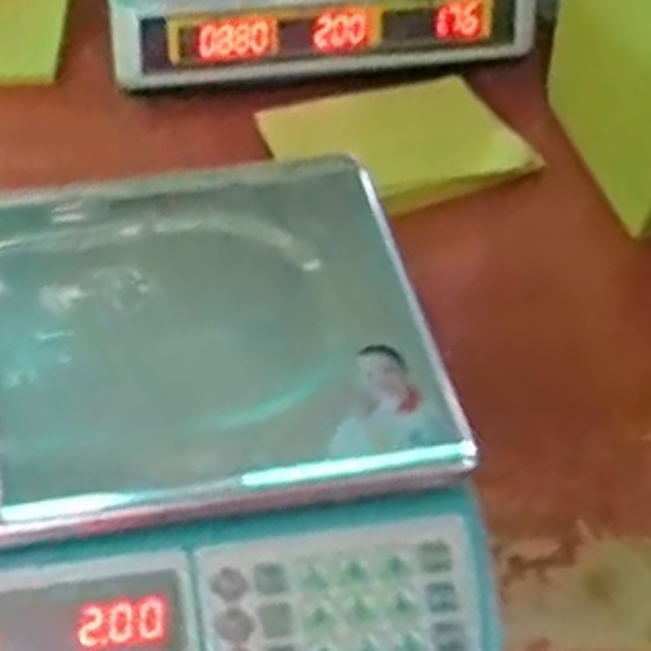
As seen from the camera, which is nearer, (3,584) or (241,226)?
(3,584)

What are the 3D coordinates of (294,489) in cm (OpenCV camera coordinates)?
(-1.4, 7.1, 49.7)

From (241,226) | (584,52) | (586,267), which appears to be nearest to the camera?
(241,226)

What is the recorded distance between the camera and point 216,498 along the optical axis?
0.493 meters

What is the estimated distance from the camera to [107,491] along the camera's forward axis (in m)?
0.486

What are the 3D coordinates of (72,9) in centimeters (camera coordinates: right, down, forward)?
(-20.1, -25.2, 90.2)

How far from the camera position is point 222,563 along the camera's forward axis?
48.9 cm

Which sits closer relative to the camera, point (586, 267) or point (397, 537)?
point (397, 537)

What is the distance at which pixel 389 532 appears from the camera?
50.1 centimetres

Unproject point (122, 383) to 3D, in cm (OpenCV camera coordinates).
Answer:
(-9.5, 2.7, 52.9)

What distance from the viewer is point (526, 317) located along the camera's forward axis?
66.9 centimetres

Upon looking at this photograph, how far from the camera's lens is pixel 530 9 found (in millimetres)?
861

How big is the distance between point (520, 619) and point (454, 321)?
7.14 inches

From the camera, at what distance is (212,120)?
83.6cm

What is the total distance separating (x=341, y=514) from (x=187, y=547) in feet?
0.223

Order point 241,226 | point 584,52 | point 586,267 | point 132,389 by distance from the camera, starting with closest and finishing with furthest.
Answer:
point 132,389 < point 241,226 < point 586,267 < point 584,52

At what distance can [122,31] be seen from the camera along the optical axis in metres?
0.803

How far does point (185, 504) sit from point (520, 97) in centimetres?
51.2

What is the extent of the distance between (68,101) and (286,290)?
34.5cm

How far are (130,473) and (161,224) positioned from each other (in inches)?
6.24

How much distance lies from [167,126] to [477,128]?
222 millimetres

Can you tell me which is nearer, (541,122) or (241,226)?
(241,226)

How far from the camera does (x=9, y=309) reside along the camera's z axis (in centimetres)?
55.1
